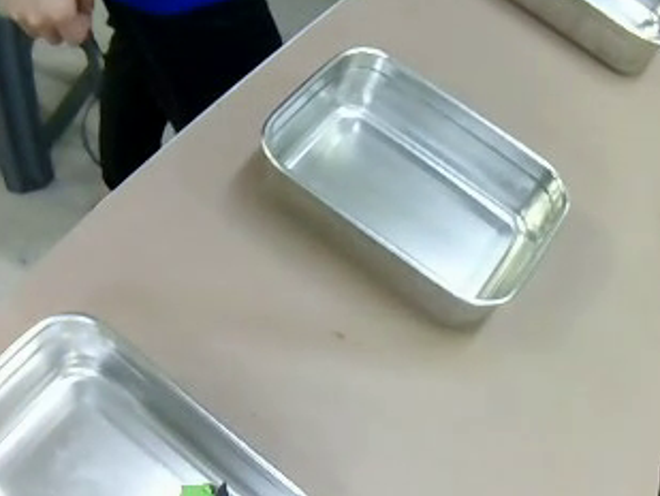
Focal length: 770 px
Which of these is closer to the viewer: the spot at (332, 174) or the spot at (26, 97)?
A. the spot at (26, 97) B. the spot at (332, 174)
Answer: B
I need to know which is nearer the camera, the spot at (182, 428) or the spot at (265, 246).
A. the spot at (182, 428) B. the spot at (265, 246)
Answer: A
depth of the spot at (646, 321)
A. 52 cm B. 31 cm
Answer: A
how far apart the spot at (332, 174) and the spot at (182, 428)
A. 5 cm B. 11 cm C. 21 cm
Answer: C
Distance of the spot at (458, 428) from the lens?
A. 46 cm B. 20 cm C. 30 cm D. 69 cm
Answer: A
